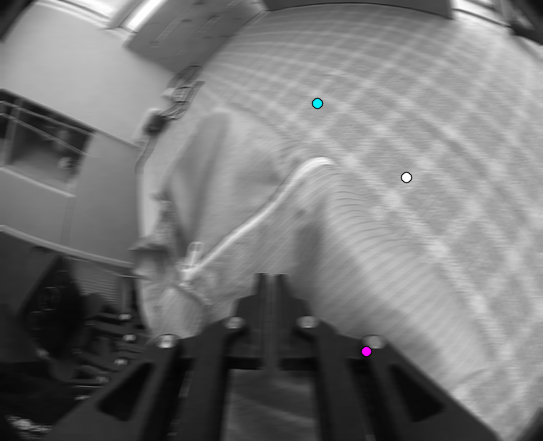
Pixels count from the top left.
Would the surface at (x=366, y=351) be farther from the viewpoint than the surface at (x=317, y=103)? No.
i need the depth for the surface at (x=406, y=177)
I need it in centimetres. 15
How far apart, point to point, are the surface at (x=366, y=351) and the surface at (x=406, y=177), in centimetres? 14
